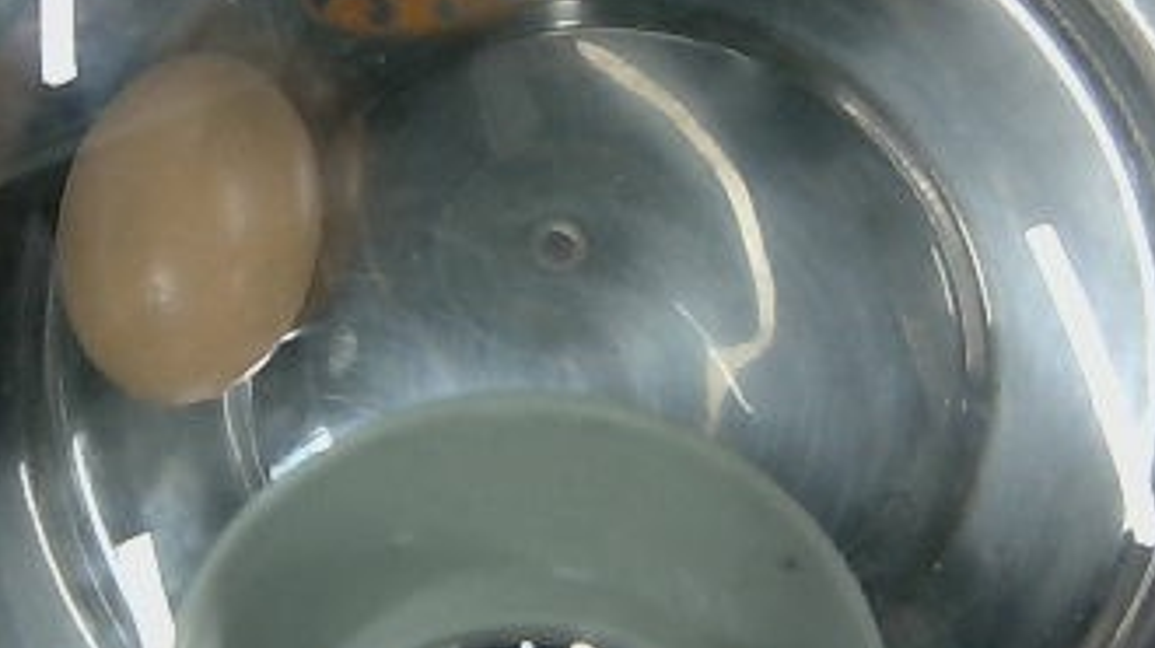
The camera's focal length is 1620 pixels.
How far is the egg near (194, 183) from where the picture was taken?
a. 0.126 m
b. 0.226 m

b. 0.226 m

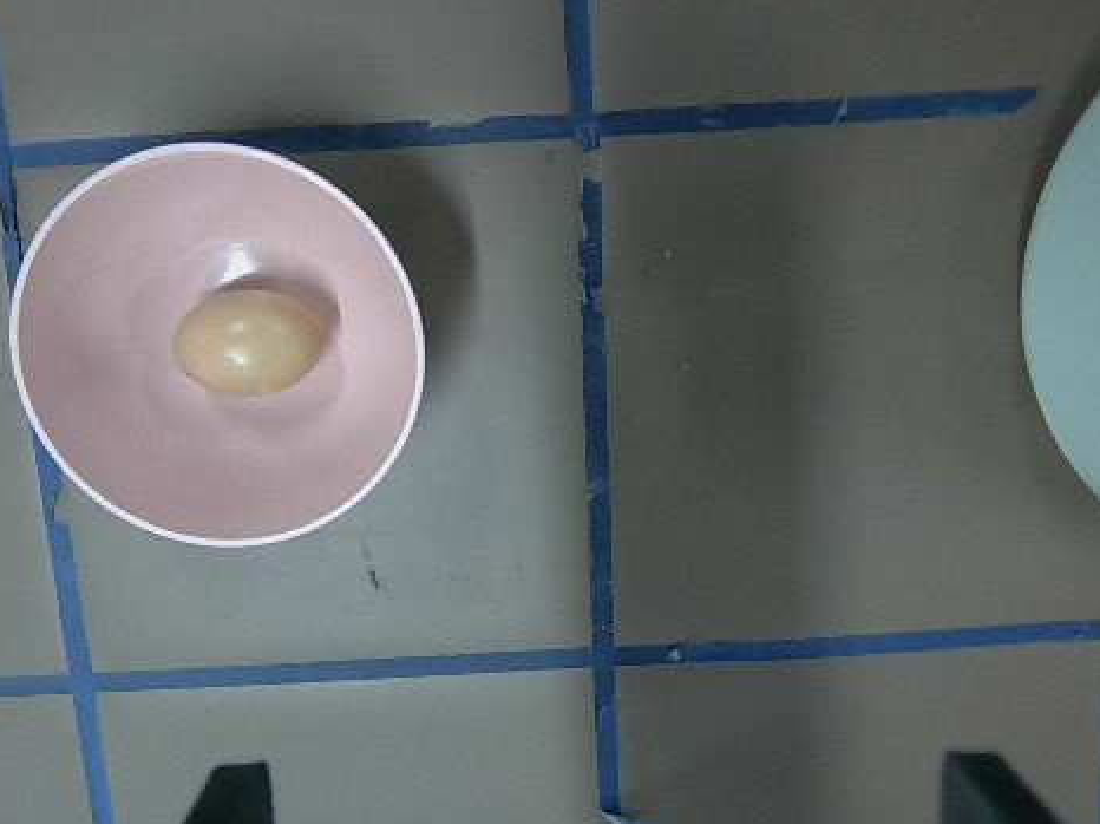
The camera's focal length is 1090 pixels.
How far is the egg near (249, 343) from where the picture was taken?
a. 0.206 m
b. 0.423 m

b. 0.423 m

